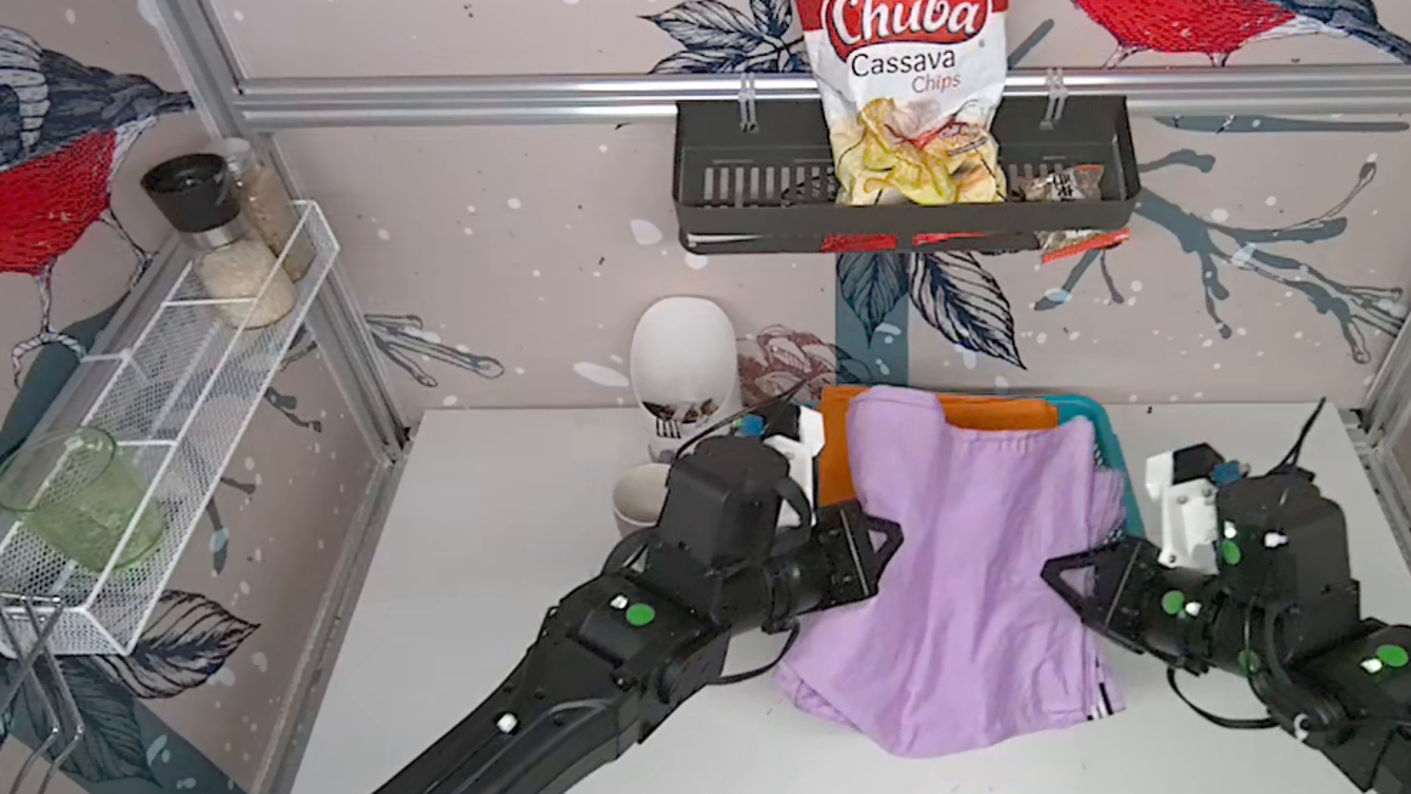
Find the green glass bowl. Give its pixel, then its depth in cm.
(87, 502), 67.8 cm
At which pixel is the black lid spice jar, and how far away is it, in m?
(200, 195), 0.798 m
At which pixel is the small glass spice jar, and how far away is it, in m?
(269, 209), 0.870 m
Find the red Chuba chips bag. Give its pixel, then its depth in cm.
(904, 17), 81.3 cm
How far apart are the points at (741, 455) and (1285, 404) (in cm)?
87.7
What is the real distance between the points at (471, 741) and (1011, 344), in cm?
87.8
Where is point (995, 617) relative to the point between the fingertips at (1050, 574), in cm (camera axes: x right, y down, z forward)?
-3.8, 3.4, 1.7
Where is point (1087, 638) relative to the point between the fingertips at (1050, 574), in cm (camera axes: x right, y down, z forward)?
1.8, 4.3, -4.1
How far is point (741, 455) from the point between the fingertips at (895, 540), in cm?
20.3
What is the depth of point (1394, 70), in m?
0.96
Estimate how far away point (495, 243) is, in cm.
110.5
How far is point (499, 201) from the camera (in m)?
1.07
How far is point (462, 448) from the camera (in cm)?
124.4
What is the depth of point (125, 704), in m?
0.84
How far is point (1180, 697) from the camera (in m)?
0.67
